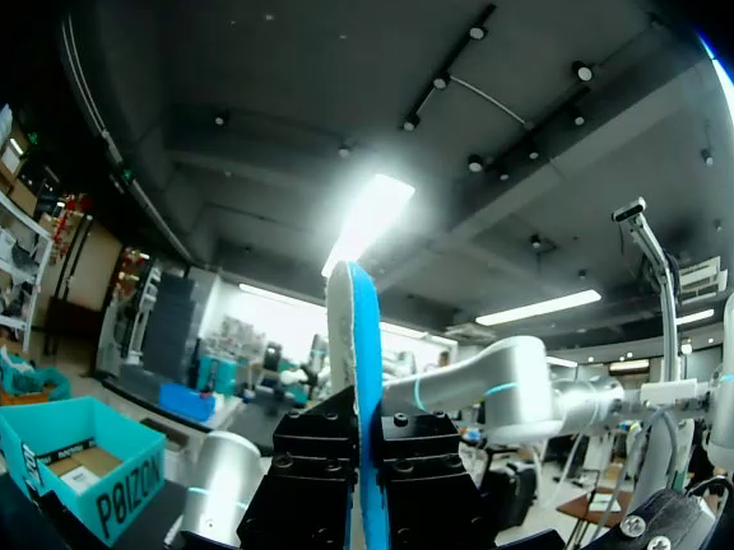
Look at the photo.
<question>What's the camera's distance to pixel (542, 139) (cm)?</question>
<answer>176.1</answer>
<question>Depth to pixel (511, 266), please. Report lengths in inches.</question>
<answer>146.0</answer>
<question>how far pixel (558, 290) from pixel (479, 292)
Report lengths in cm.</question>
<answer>173.6</answer>
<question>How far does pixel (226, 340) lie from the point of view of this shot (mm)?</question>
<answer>5868</answer>
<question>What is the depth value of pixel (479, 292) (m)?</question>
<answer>5.296</answer>
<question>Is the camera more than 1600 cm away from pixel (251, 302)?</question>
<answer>no</answer>
